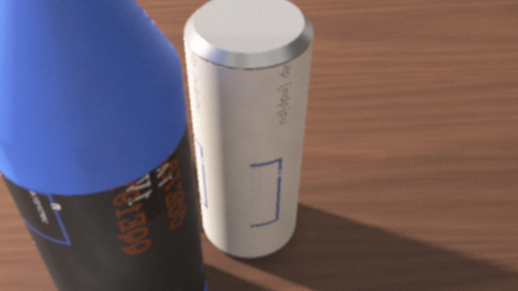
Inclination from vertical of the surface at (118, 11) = 28 deg
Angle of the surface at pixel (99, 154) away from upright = 0 deg
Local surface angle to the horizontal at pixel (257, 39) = 0 deg
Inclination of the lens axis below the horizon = 44 deg
